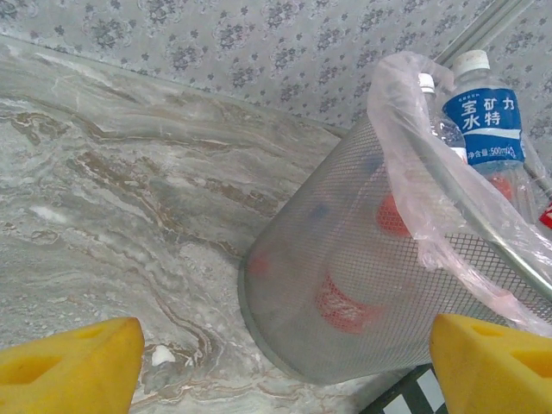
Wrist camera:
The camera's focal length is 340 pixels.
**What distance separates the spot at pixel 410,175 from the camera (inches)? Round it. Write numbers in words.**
Eight inches

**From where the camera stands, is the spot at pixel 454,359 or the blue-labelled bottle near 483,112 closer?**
The spot at pixel 454,359

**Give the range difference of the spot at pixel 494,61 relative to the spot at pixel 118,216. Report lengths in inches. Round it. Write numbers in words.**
Thirteen inches

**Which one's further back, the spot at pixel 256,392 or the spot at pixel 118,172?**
The spot at pixel 118,172

